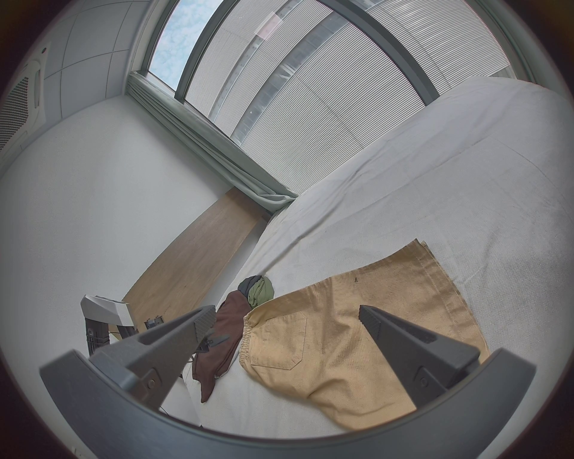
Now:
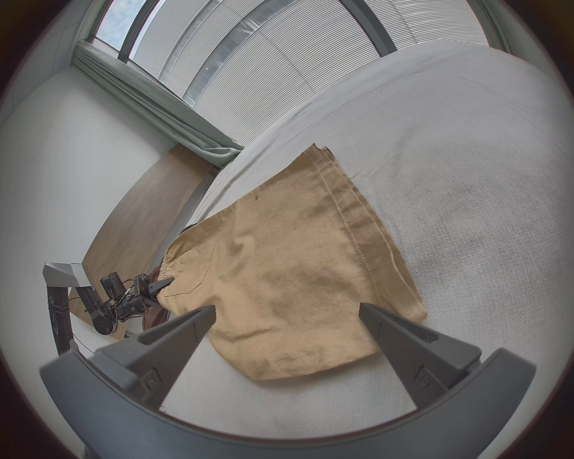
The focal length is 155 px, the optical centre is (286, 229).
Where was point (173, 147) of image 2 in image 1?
[230, 190]
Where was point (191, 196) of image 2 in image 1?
[245, 239]
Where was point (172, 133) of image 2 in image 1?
[230, 177]
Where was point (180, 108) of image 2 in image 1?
[237, 154]
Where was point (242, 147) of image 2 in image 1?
[296, 195]
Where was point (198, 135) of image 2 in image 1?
[254, 181]
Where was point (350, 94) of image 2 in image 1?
[418, 162]
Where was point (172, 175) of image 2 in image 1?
[228, 217]
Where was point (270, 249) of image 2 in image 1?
hidden
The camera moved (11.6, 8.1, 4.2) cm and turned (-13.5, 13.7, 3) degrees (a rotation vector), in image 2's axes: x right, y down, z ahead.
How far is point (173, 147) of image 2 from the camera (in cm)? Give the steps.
In image 1: (230, 190)
Lens distortion: too large to triangulate
Estimated depth ≈ 104.0 cm
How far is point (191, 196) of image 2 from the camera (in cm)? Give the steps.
In image 1: (245, 239)
Lens distortion: too large to triangulate
Estimated depth ≈ 110.4 cm
